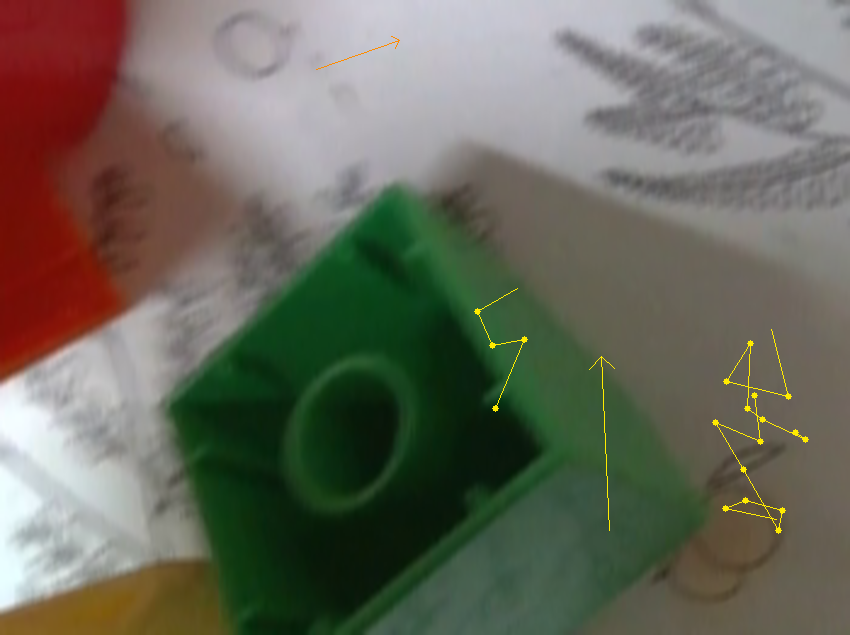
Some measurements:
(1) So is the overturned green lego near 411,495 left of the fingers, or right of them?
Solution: left
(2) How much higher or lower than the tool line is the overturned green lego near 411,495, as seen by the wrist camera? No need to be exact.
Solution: 20 millimetres up
